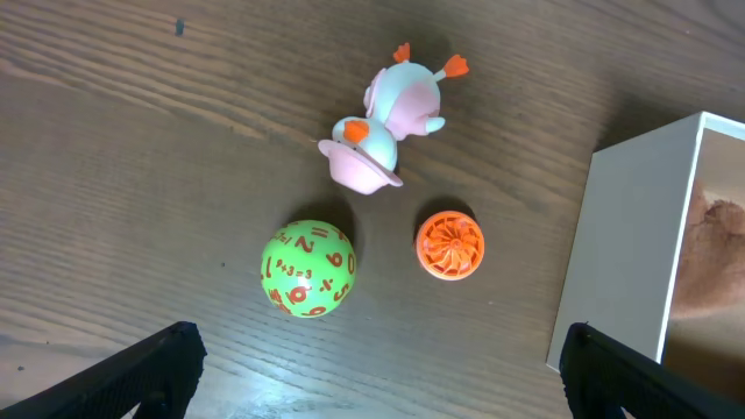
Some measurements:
Query: Looking at this frame, should the TCP go left to align with the box seen at 617,296? Answer in JSON.
Result: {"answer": false}
Query: how far ahead of the gripper tips is the brown plush seen at 710,283 along its axis
Measure in inches. Roughly is fine. Answer in JSON.
Result: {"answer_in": 6}
Query: gripper to the pink duck toy seen at 402,93 move?? left right up down fwd back
Measure in inches. Roughly is fine. Answer in JSON. Count right and up and forward as positive.
Result: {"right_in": 1, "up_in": 1, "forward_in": 8}
Query: Measure how far the green numbered ball seen at 309,261 is from the gripper's fingertips. Measure in inches. Roughly is fine. Answer in JSON.
Result: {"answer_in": 6}
Query: How far left or right should I steer the arm to line up with the brown plush seen at 710,283? Measure in inches. Roughly is fine. Answer in JSON. Count right as positive.
Result: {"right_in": 9}
Query: How far forward, along the gripper's axis, is the box seen at 617,296 from the tips of the jaws? Measure in inches. Roughly is fine. Answer in JSON.
Result: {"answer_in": 5}
